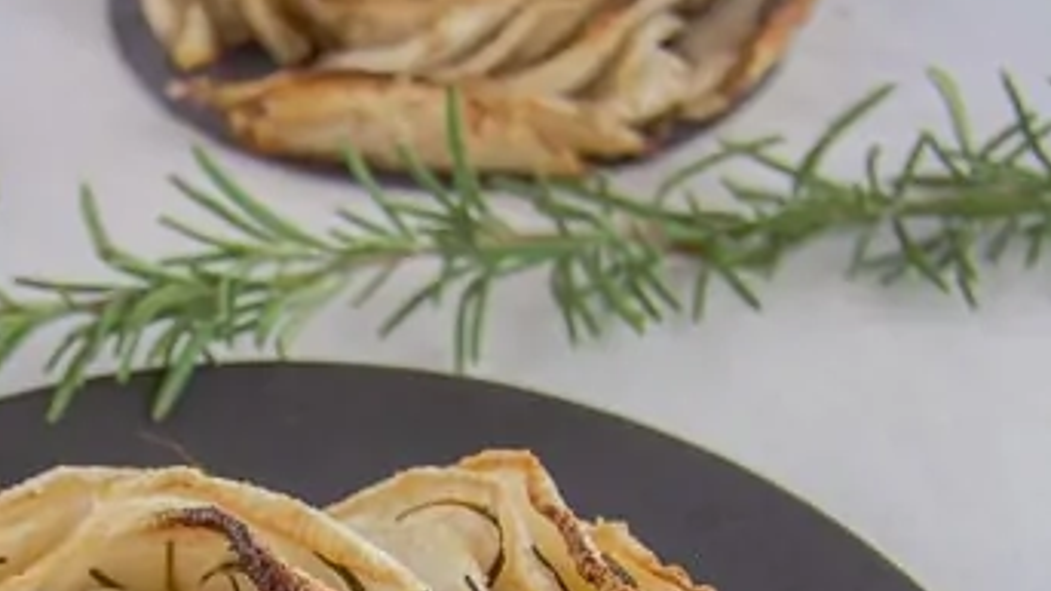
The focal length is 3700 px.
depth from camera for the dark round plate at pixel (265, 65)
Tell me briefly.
I'd say 55.0 cm.
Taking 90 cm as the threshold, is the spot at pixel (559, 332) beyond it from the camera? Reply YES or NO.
NO
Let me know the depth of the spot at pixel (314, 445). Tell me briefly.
The camera is 46.9 cm from the spot at pixel (314, 445).
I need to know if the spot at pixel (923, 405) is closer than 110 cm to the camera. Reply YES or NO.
YES
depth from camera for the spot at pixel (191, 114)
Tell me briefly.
Depth: 54.9 cm.
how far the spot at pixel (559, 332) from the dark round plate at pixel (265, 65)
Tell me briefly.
approx 6.6 cm
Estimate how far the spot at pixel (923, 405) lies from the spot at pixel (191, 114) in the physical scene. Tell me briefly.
They're about 11.8 cm apart.
